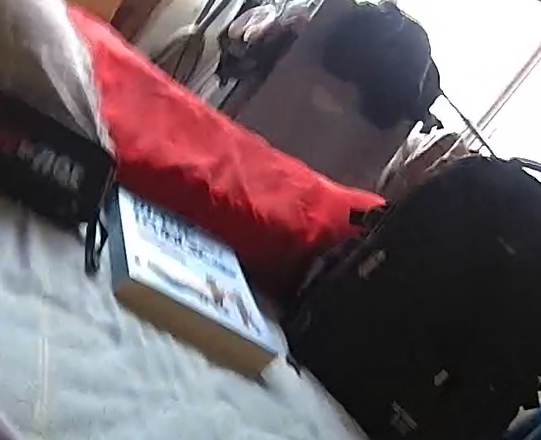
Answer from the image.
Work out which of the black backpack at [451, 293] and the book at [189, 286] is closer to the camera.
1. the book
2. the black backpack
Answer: 1.
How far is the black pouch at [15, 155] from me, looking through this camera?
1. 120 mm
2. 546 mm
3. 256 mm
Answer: 2.
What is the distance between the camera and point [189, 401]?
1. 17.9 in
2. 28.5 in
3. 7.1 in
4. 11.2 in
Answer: 1.
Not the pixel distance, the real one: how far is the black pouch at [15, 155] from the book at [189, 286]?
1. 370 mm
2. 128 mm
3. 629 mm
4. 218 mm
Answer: 4.
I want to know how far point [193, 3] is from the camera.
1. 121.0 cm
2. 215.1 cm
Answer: 2.
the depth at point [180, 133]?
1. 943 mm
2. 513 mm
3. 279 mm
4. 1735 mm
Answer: 1.
